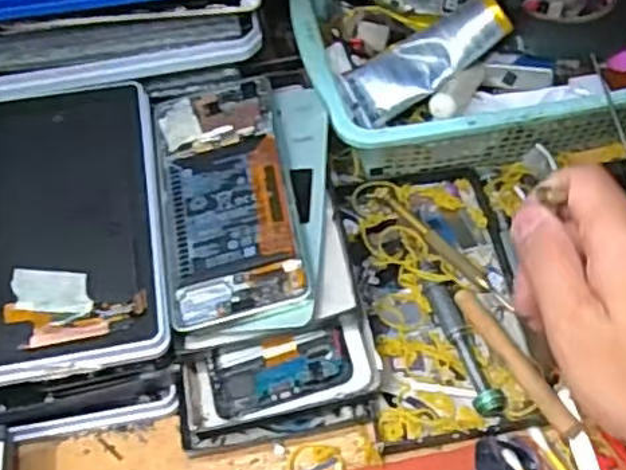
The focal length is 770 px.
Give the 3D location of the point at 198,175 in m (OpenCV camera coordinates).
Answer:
(-0.065, -0.034, 0.438)

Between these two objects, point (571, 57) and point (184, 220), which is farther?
point (571, 57)

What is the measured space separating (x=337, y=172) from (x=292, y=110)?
2.16 inches

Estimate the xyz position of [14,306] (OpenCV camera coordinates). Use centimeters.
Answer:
(-15.1, 3.6, 39.8)

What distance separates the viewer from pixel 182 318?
398 millimetres

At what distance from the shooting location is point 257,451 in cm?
40.3

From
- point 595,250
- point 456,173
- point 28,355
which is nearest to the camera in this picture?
point 595,250

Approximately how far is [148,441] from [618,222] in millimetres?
262

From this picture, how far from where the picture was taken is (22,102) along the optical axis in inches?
18.28

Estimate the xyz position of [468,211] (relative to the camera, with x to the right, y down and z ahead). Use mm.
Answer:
(97, -15, 475)

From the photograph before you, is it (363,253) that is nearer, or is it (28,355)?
(28,355)

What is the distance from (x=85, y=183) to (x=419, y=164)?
0.197 meters

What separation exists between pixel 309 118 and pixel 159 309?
14.9cm

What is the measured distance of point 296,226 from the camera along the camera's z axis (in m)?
0.410

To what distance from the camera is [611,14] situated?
490 millimetres

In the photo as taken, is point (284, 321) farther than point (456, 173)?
No

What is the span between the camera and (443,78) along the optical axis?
466 mm

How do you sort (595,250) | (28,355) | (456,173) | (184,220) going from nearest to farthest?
(595,250)
(28,355)
(184,220)
(456,173)

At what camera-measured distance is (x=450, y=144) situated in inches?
18.33

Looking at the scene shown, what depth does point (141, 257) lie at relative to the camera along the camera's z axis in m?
0.407

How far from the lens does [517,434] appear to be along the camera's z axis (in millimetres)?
396

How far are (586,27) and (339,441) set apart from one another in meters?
0.312
